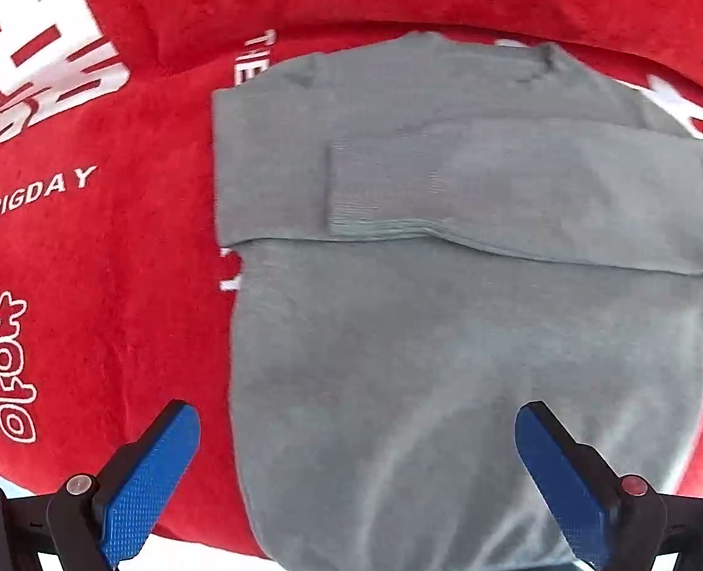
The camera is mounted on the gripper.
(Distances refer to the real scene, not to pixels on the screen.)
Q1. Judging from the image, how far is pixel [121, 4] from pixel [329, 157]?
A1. 28.5 cm.

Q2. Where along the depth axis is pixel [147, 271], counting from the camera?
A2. 29.7 cm.

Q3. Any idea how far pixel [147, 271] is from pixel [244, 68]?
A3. 20.9 cm.

